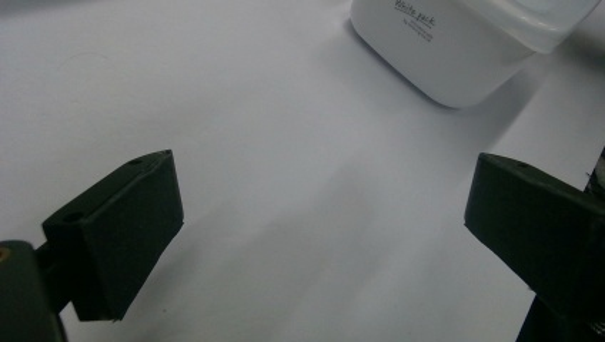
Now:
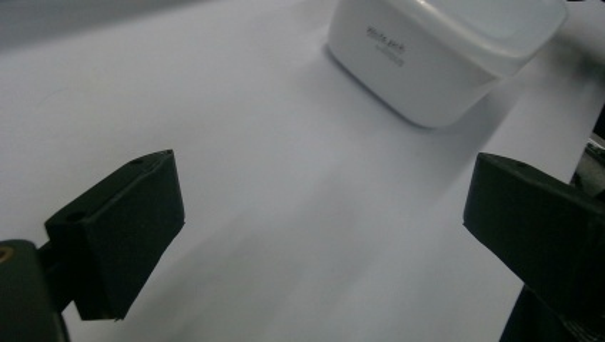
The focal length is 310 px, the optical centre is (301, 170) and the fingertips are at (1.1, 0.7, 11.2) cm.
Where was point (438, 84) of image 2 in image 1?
[468, 61]
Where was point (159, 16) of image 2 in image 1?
out of view
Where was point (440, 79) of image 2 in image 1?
[471, 54]
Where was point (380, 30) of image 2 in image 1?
[409, 3]
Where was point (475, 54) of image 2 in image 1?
[513, 28]
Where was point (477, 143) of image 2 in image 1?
[500, 127]
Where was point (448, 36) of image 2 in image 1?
[485, 7]
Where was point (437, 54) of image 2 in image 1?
[470, 28]
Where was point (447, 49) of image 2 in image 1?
[482, 21]
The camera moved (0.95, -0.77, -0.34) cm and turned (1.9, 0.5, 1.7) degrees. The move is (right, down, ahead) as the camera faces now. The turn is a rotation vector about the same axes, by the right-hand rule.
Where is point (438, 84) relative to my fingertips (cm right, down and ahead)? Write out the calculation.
Same point in image 1: (468, 61)
Lens distortion: small
Corrected for the turn = (468, 61) rotated by (-1.9, -0.5, -1.7) degrees = (460, 68)
Disparity in x = 460 - 438 = 22 px
Pixels from centre = 460 - 301 = 159 px
Depth = (focal length · move right - pixels from centre · move ahead) / disparity = (310 · 0.95 - 159 · (-0.34)) / 22 = (294.5 - (-54.06)) / 22 = 348.56 / 22 = 15.8 cm
Right of the camera = (x - centre x) · depth / focal length = (438 - 301) · 15.8 / 310 = 7.0 cm
Down from the camera = (y - centre y) · depth / focal length = (84 - 170) · 15.8 / 310 = -4.4 cm
Offset = (right, down, depth) - fingertips = (7.0, -4.4, 15.8) - (1.1, 0.7, 11.2) = (5.9, -5.1, 4.6) cm
If I closed now, would that point be between the fingertips? no
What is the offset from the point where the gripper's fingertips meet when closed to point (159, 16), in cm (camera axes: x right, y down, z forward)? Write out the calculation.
Same point in image 1: out of view, so can't triangulate
Depth ≈ 19.1 cm
Right of the camera = (x - centre x) · depth / focal length = (159 - 301) · 19.1 / 310 = -8.7 cm
Down from the camera = (y - centre y) · depth / focal length = (16 - 170) · 19.1 / 310 = -9.5 cm
Offset = (right, down, depth) - fingertips = (-8.7, -9.5, 19.1) - (1.1, 0.7, 11.2) = (-9.8, -10.2, 7.9) cm
If I closed now, would that point be between the fingertips? no
